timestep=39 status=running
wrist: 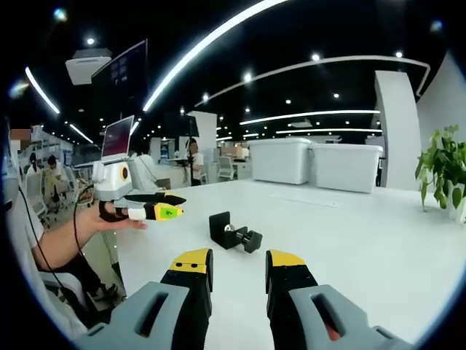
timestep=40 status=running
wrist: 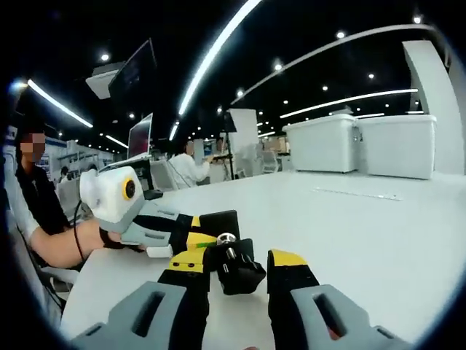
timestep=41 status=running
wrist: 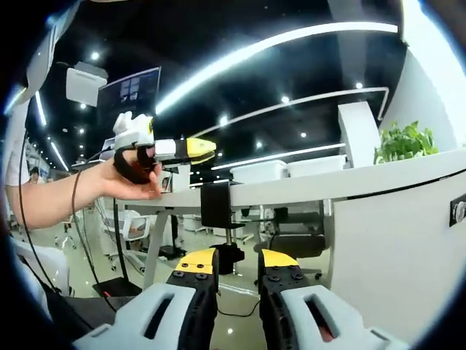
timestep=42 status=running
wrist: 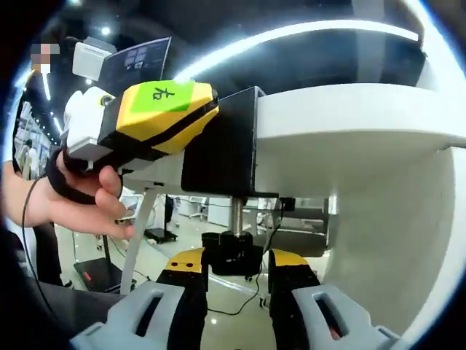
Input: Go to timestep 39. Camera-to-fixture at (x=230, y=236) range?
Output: Roughly 25.5 centimeters.
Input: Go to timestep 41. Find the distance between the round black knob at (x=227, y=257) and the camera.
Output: Looks like 17.8 centimeters.
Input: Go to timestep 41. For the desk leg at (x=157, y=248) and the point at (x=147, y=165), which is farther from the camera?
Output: It's the desk leg at (x=157, y=248).
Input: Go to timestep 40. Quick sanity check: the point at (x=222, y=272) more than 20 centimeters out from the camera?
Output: No
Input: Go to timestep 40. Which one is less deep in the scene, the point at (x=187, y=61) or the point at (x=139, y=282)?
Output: The point at (x=139, y=282), I think.
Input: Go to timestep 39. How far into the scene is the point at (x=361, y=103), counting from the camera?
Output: 330.9 centimeters.
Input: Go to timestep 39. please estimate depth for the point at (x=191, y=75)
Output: Estimated at 292.8 centimeters.
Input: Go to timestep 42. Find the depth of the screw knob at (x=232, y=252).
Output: Depth: 8.7 centimeters.
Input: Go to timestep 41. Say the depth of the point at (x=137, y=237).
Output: The camera is 122.1 centimeters from the point at (x=137, y=237).
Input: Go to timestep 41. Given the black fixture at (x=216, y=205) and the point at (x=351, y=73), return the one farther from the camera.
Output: The point at (x=351, y=73) is more distant.
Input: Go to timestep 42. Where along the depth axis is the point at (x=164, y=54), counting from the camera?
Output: Estimated at 60.6 centimeters.
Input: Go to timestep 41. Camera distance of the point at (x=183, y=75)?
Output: Estimated at 225.0 centimeters.
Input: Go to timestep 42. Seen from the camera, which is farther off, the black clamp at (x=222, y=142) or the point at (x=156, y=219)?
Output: Looks like the point at (x=156, y=219).
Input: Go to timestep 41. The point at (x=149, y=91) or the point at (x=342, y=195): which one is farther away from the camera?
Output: I'd go with the point at (x=149, y=91).
